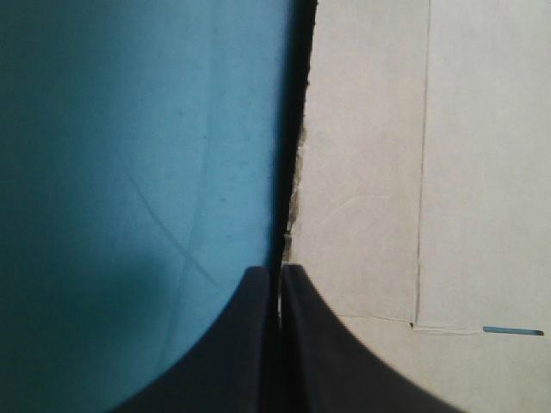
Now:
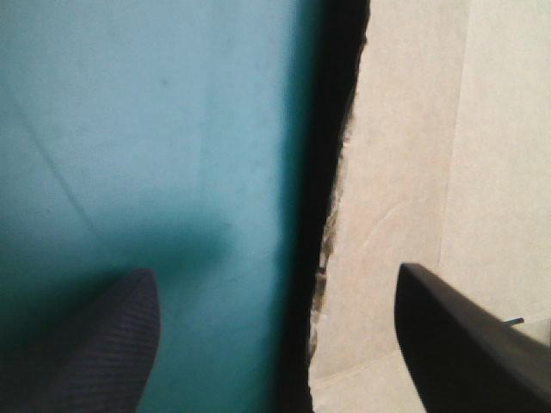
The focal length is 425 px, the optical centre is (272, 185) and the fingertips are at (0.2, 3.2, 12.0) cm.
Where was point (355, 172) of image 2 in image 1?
[310, 167]
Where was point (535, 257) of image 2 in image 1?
[549, 273]
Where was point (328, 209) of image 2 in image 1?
[292, 191]
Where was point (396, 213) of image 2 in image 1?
[356, 203]
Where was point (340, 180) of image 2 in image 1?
[297, 171]
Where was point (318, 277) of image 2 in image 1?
[286, 237]
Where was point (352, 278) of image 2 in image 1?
[316, 242]
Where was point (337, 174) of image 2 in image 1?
[295, 167]
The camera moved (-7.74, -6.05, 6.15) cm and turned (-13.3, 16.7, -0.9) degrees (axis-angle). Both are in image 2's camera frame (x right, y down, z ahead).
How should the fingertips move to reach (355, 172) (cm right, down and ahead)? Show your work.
Match in image 1: (310, 167)
Lens distortion: small
Corrected for the turn = (310, 167) rotated by (13.3, -16.7, 0.9) degrees = (184, 63)
Parallax in x = 184 − 355 = -171 px
Pixels from centre = 184 − 272 = -88 px
Depth = (focal length × move right − pixels from centre × move ahead) ÷ parallax = (425 × (-7.74) − (-88) × 6.15) ÷ (-171) = (-3289.5 − (-541.2)) ÷ (-171) = -2748.3 ÷ (-171) = 16.1 cm
Right of the camera = (x − centre x) × depth ÷ focal length = (355 − 272) × 16.1 ÷ 425 = 3.1 cm
Down from the camera = (y − centre y) × depth ÷ focal length = (172 − 185) × 16.1 ÷ 425 = -0.5 cm
From the fingertips = (right, down, depth) − fingertips = (3.1, -0.5, 16.1) − (0.2, 3.2, 12.0) = (2.9, -3.7, 4.1) cm
Would closing now pinch that exact spot? no
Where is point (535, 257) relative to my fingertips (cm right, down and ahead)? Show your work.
Match in image 1: (549, 273)
Lens distortion: small
Corrected for the turn = (549, 273) rotated by (13.3, -16.7, 0.9) degrees = (393, 171)
Parallax in x = 393 − 535 = -142 px
Pixels from centre = 393 − 272 = 121 px
Depth = (focal length × move right − pixels from centre × move ahead) ÷ parallax = (425 × (-7.74) − 121 × 6.15) ÷ (-142) = (-3289.5 − 744.15) ÷ (-142) = -4033.65 ÷ (-142) = 28.4 cm
Right of the camera ≈ 17.3 cm
Down from the camera ≈ 4.8 cm
From the fingertips = (right, down, depth) − fingertips = (17.3, 4.8, 28.4) − (0.2, 3.2, 12.0) = (17.1, 1.6, 16.4) cm
Would closing now pinch that exact spot? no
